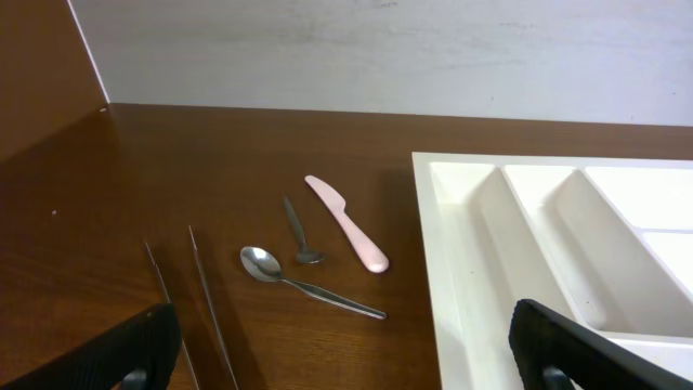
Question: If the wrist rolled 180 degrees so the camera is upside down, would the thin metal utensil at (157, 271) show up to the left or right of the spoon at (261, 264)?
Answer: right

Question: To tow the thin metal utensil at (157, 271) closer to the centre of the photo, which side of it should the rope be tied to, left or right?
Answer: right

